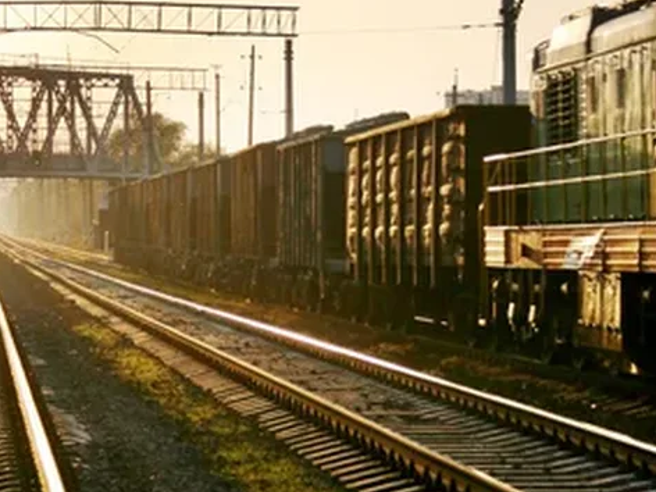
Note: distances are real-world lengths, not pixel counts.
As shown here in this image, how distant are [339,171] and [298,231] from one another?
8.00ft

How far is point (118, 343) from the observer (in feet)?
81.9

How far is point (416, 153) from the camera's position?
2343 cm

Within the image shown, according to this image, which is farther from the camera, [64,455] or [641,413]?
[641,413]

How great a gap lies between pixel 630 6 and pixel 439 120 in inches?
230

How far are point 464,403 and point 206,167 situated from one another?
30367mm

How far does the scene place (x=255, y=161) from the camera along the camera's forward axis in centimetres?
3732

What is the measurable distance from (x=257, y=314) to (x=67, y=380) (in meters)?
14.4

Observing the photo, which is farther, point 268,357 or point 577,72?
point 268,357

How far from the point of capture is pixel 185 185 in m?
49.3

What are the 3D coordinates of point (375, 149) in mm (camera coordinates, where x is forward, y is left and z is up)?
(26207, -797, 1611)

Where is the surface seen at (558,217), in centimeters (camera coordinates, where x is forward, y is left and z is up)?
(1803, -262, 33)

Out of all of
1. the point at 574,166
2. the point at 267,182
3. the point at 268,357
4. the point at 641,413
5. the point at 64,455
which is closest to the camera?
the point at 64,455

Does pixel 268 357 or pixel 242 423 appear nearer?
pixel 242 423

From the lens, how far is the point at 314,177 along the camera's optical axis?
3063 cm

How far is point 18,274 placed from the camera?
198 feet

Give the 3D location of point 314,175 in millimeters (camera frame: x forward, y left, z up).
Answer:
(30629, 259, 1371)

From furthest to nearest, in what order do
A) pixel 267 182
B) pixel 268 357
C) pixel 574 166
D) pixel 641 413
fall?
pixel 267 182 > pixel 268 357 > pixel 574 166 > pixel 641 413

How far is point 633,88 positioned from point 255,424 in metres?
5.09

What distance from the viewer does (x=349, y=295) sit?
28.7 metres

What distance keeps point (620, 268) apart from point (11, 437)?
239 inches

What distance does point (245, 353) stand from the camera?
21807 mm

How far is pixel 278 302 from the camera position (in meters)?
35.9
